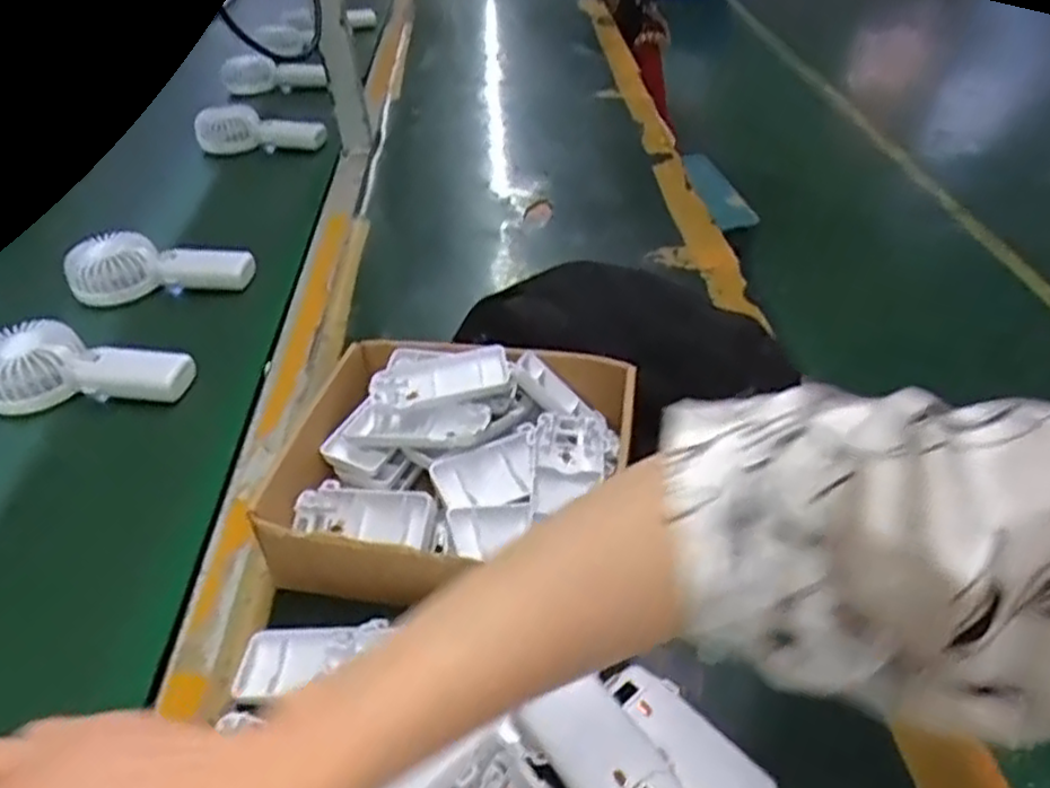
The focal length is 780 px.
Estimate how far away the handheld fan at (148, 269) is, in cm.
81.1
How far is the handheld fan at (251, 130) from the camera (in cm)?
112.9
